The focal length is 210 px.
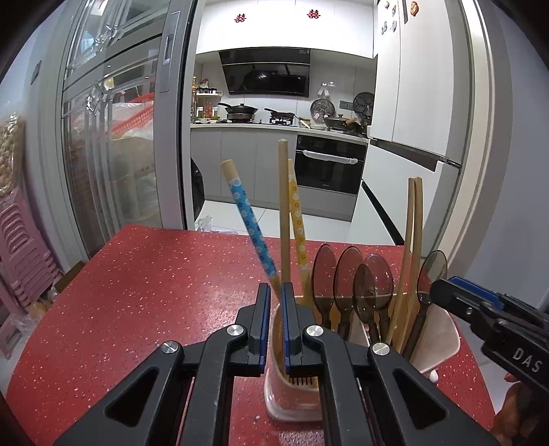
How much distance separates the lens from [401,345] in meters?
0.158

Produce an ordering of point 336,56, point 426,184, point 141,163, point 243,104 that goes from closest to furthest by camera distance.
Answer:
point 426,184
point 141,163
point 336,56
point 243,104

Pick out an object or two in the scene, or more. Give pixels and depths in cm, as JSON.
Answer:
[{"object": "red speckled table", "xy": [137, 292], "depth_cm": 29.6}, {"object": "pale pink utensil holder", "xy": [292, 408], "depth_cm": 13.3}, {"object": "plain wooden chopstick", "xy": [283, 206], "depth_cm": 13.4}]

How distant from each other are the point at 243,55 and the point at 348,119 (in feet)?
3.946

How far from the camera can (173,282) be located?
330 millimetres

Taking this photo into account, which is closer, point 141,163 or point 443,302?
point 443,302

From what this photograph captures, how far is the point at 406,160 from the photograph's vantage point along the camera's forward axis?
600mm

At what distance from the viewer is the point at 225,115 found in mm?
1956

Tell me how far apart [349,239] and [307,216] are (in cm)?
58.3

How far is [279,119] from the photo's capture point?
180.6 cm

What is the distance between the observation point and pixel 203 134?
176.3 centimetres

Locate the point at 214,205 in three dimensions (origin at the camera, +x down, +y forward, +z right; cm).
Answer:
(-28.6, 199.5, -61.0)

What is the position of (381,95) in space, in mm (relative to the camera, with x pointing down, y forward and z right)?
(-756, 864, 563)

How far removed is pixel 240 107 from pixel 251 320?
2.107 metres

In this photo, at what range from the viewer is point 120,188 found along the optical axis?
54.5cm

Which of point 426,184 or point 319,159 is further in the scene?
point 319,159

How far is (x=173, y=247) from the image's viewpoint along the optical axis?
0.422 meters

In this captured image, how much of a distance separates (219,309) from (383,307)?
0.229 meters
